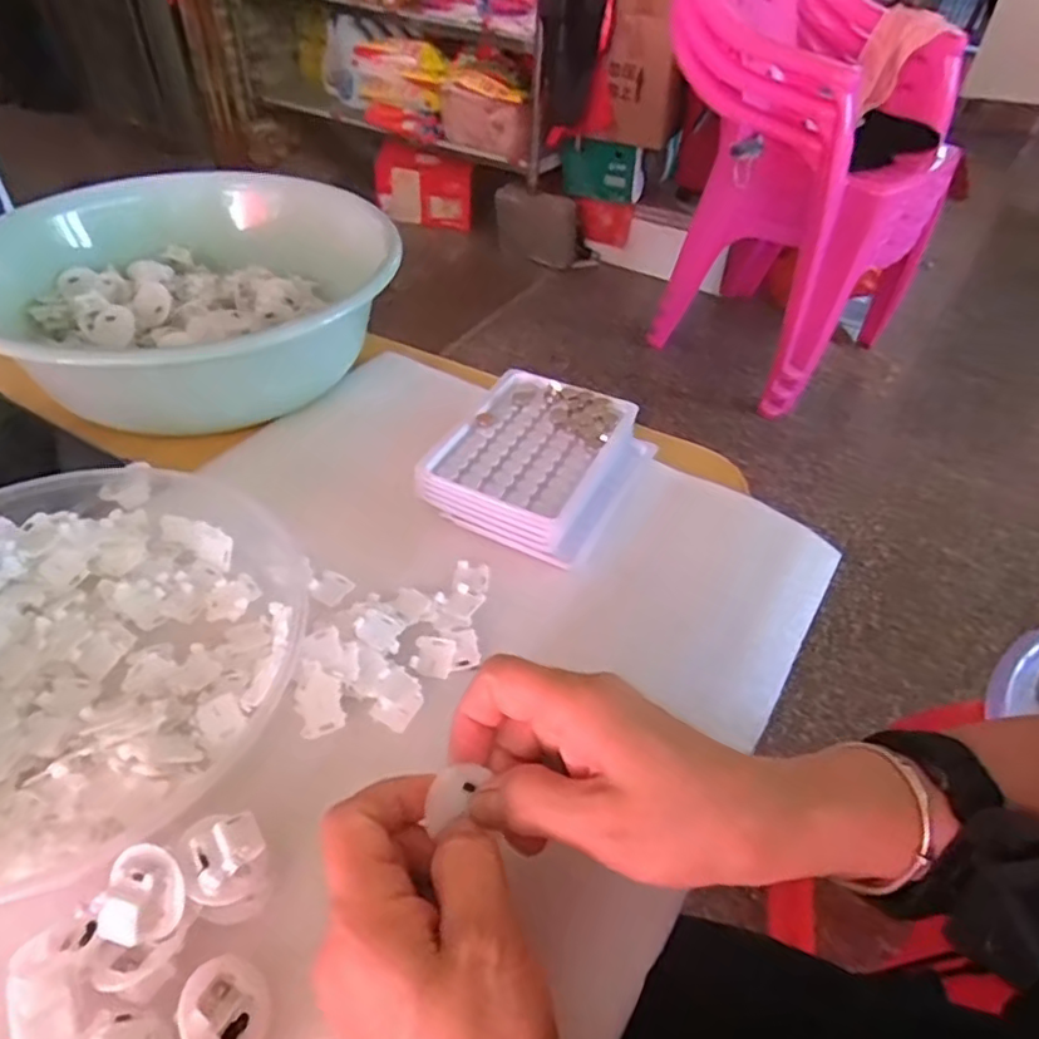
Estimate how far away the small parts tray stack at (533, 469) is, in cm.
45.0
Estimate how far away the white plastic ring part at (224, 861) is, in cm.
27.0
